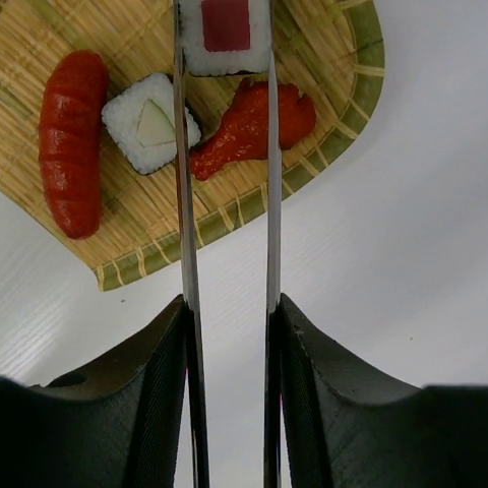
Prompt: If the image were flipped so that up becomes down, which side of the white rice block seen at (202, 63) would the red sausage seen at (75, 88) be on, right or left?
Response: left

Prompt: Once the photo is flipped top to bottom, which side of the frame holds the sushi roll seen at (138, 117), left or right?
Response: left

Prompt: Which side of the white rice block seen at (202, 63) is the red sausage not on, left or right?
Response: right

